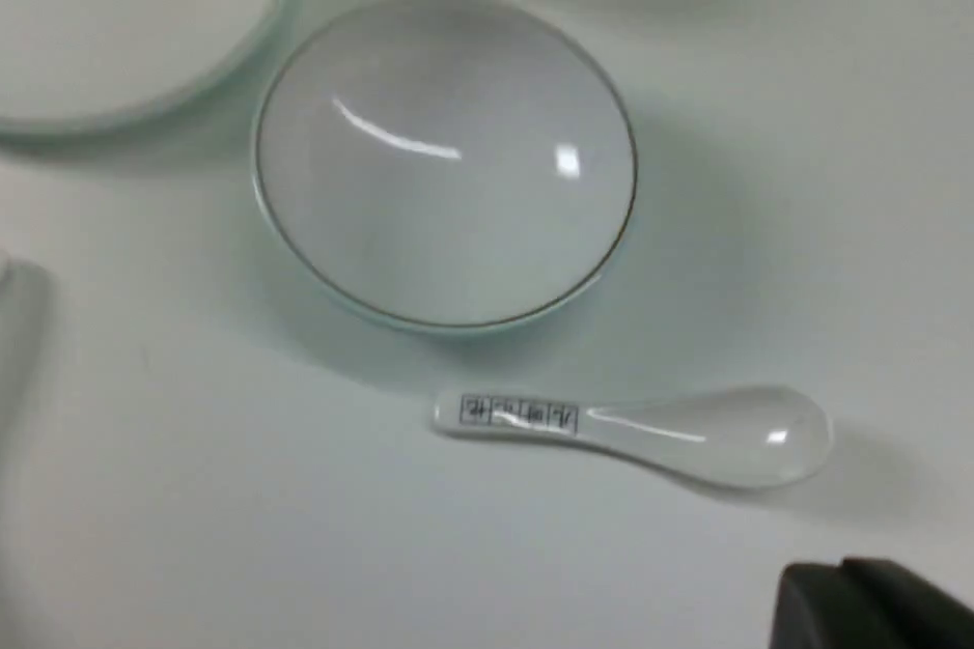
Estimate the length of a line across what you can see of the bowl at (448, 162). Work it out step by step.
True span ≈ 14.3 cm
Opposite edges: (252, 166), (637, 166)
Span in pixels = 637 − 252 = 385 px
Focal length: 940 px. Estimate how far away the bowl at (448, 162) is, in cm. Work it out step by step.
Depth = focal length × true span / span in pixels = 940 × 14.3 / 385 = 34.9 cm
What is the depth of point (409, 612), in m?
0.32
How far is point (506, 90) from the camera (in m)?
0.37
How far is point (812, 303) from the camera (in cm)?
36.9
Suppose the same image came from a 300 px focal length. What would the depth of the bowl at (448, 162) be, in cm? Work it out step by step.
Depth = focal length × true span / span in pixels = 300 × 14.3 / 385 = 11.1 cm
